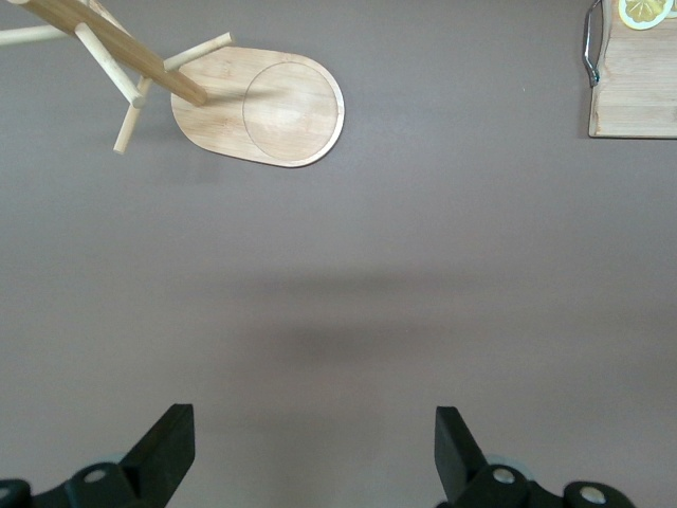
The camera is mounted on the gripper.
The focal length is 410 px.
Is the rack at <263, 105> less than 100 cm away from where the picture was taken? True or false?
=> True.
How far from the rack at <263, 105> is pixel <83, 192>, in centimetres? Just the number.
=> 26.8
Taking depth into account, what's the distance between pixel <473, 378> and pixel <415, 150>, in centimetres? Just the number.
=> 32.3
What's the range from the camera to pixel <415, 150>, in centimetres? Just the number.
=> 52.5
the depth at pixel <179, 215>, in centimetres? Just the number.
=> 54.2
